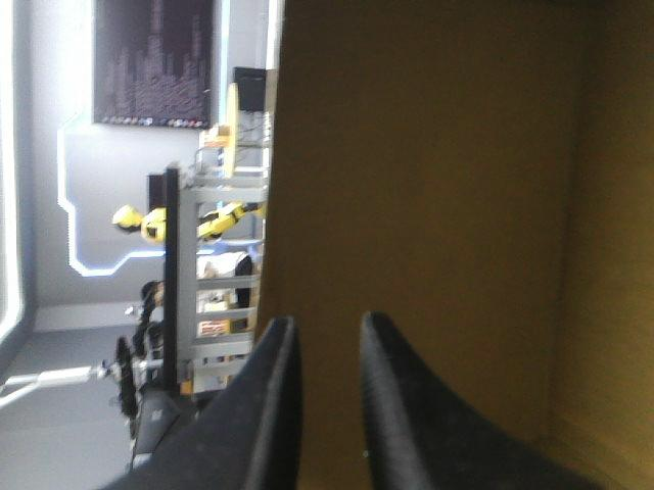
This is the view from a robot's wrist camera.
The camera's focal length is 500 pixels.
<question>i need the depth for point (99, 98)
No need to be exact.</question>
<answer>Roughly 5.25 m from the viewpoint.</answer>
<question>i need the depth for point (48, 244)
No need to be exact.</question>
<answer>Roughly 5.37 m from the viewpoint.</answer>
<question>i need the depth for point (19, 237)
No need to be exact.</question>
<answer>Roughly 5.02 m from the viewpoint.</answer>
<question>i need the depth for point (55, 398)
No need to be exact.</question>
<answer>Roughly 4.31 m from the viewpoint.</answer>
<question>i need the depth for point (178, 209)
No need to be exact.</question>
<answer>Roughly 1.74 m from the viewpoint.</answer>
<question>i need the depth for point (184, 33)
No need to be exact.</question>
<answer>Roughly 5.31 m from the viewpoint.</answer>
